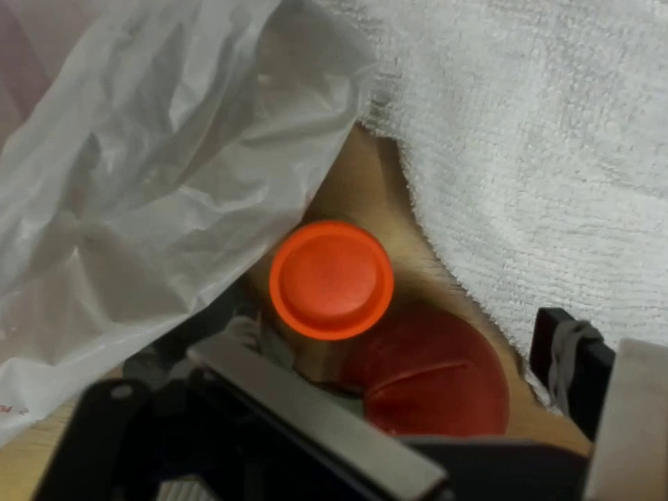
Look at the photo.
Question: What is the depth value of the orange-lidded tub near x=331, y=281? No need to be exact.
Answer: roughly 0.21 meters

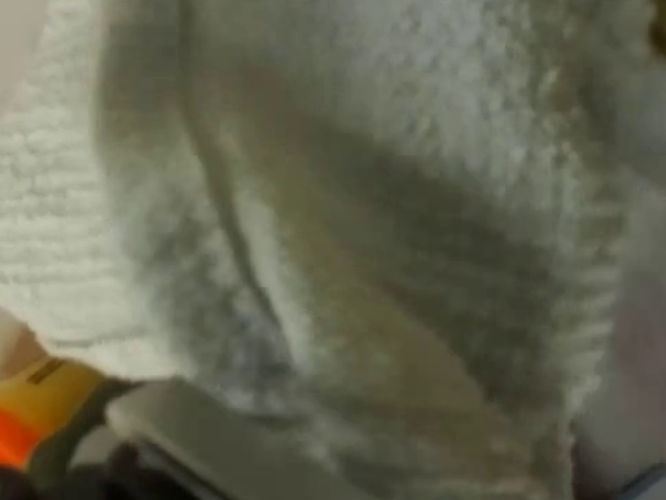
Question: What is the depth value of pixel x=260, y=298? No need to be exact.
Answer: roughly 0.15 meters

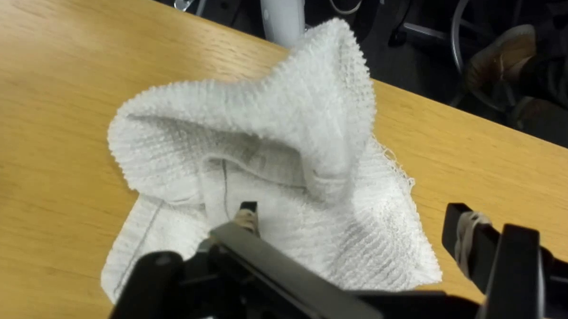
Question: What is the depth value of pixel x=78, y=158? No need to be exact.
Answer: roughly 0.22 meters

